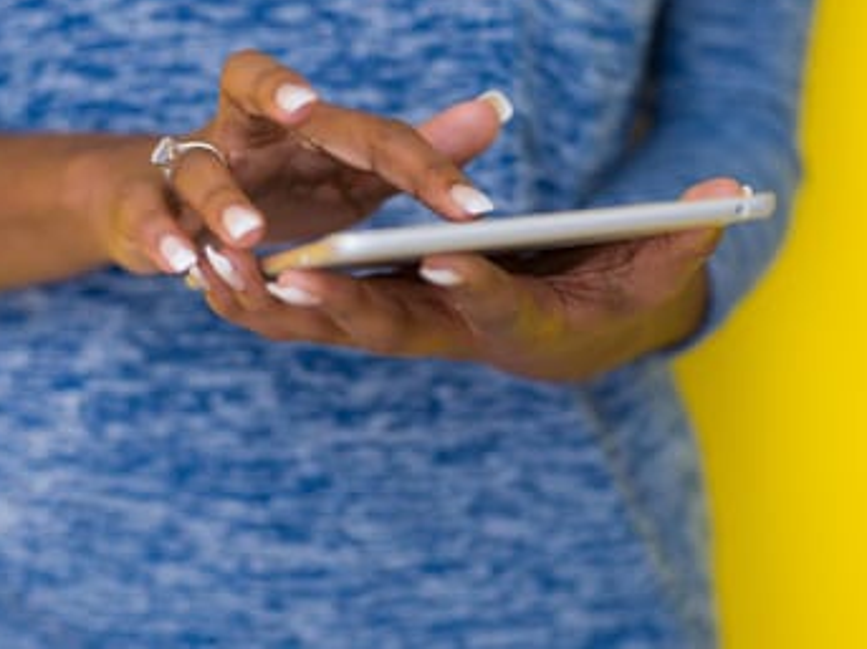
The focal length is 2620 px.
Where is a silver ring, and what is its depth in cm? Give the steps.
Pixel: (175, 152)
Edge pixels: (150, 157), (221, 152)
Apparent span = sqrt((221 - 150)^2 + (157 - 152)^2) = 71 px
Physical span: about 2.6 cm
Distance from the camera = focal length * physical span / apparent span = 2620 * 2.6 / 71 = 95.9 cm
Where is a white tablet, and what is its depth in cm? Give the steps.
Pixel: (519, 231)
Edge pixels: (261, 261), (772, 205)
Apparent span = sqrt((772 - 261)^2 + (261 - 205)^2) = 514 px
Physical span: about 17.0 cm
Distance from the camera = focal length * physical span / apparent span = 2620 * 17.0 / 514 = 86.7 cm
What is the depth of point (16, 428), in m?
1.13
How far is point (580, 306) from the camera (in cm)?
99.7
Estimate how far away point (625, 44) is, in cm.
121.0
